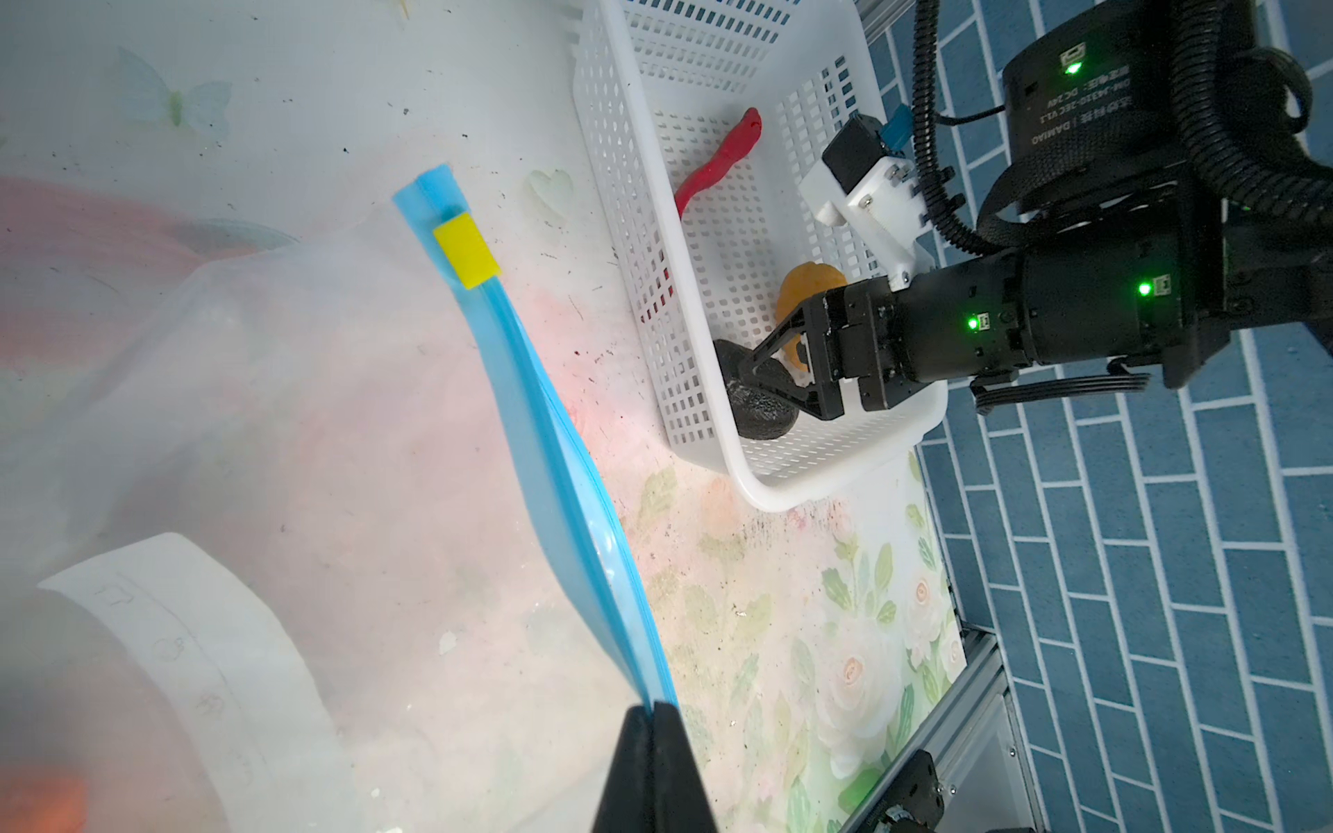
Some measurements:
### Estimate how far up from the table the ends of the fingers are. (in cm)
roughly 21.3 cm

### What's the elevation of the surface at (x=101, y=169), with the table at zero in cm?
roughly 0.0 cm

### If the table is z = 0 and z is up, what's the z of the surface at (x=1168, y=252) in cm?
roughly 26.5 cm

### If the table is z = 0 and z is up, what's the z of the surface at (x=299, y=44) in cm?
roughly 0.0 cm

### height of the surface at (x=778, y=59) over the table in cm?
roughly 5.4 cm

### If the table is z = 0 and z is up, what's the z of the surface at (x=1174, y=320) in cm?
roughly 26.3 cm

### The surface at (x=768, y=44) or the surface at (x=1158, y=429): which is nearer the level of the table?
the surface at (x=768, y=44)

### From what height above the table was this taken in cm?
roughly 29.7 cm

